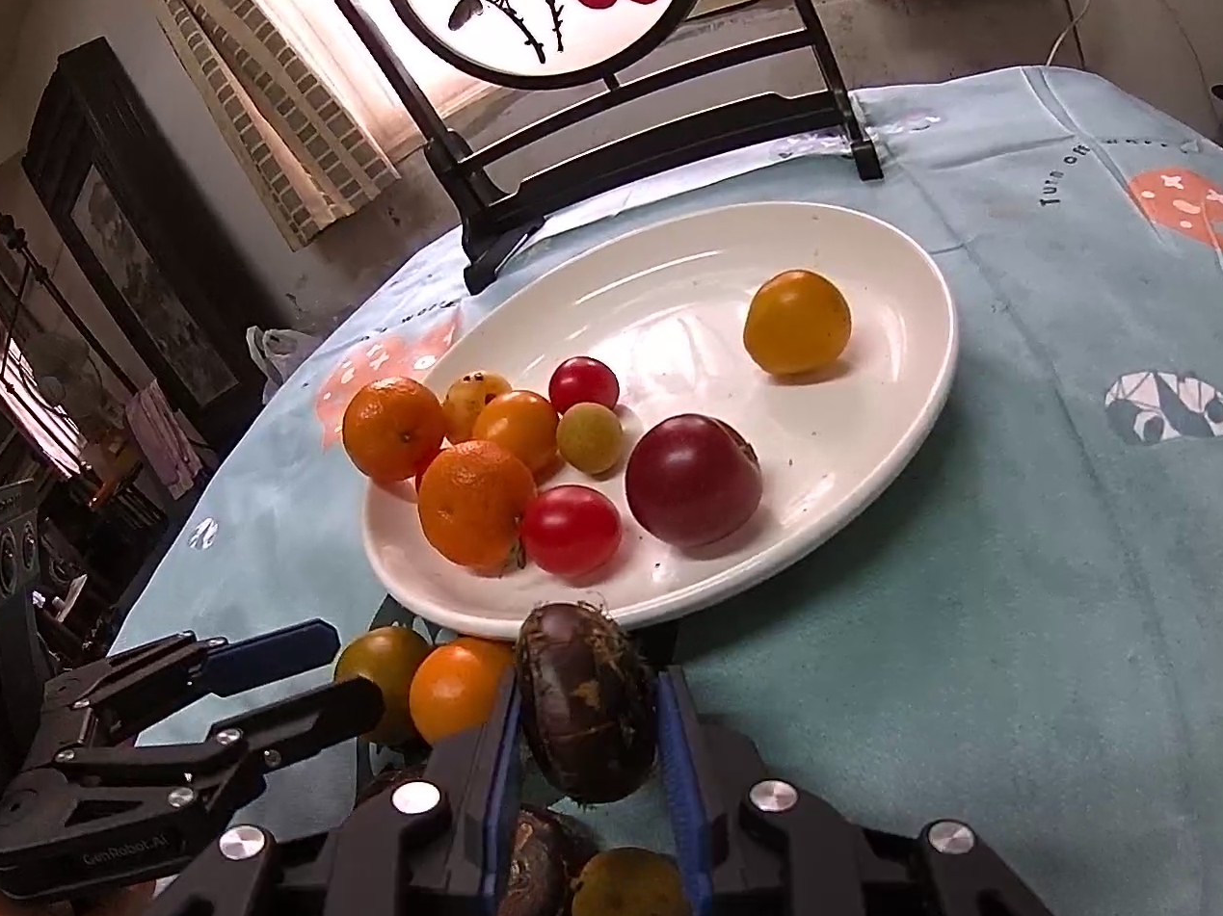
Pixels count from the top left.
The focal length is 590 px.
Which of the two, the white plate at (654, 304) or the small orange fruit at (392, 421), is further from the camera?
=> Of the white plate at (654, 304) and the small orange fruit at (392, 421), the more remote from the camera is the white plate.
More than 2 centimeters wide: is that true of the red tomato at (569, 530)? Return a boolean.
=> true
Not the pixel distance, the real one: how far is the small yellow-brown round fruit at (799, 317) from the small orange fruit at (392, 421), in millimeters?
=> The distance separating the small yellow-brown round fruit at (799, 317) and the small orange fruit at (392, 421) is roughly 164 millimeters.
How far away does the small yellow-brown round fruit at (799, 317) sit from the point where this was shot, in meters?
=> Seen from the camera, the small yellow-brown round fruit at (799, 317) lies at a depth of 0.19 meters.
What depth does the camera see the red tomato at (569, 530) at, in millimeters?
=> From the lens, the red tomato at (569, 530) is about 181 millimeters away.
